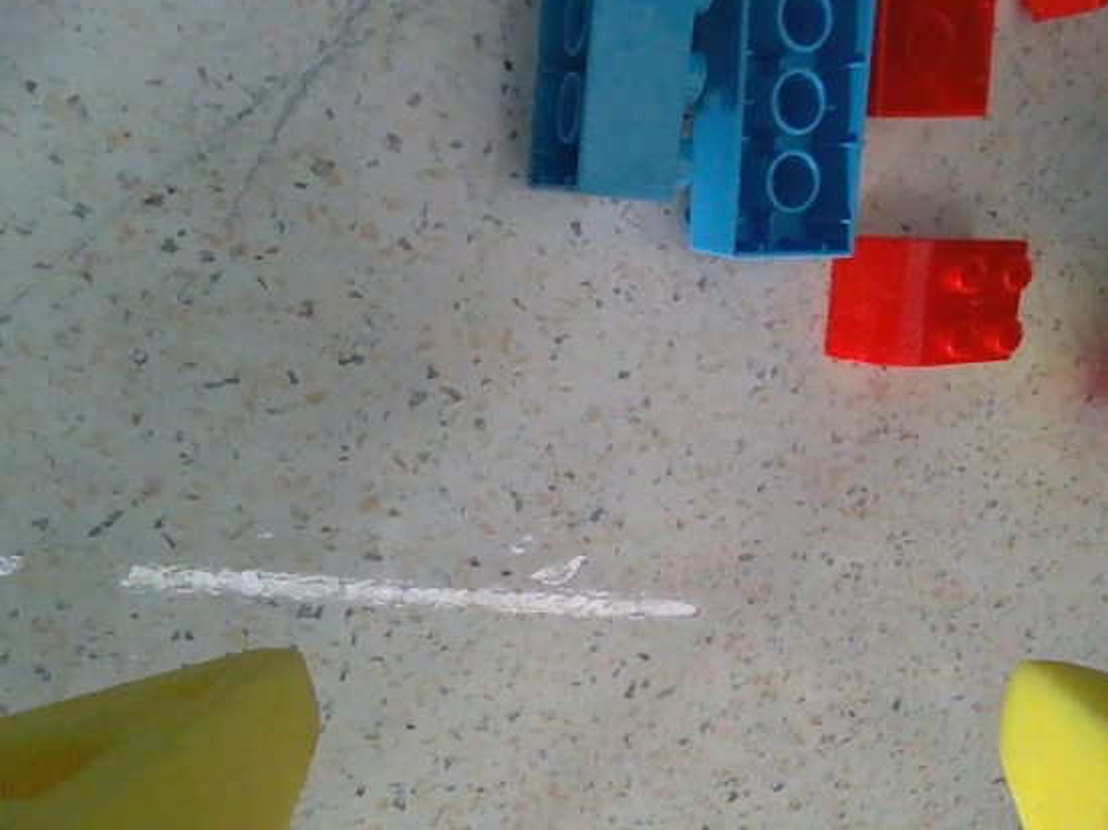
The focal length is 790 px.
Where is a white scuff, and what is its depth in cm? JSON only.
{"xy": [252, 583], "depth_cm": 16.4}
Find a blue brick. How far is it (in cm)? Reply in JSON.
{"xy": [786, 33], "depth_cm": 15.8}
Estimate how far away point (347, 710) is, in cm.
18.0
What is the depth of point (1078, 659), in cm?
29.2
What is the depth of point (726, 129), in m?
0.159
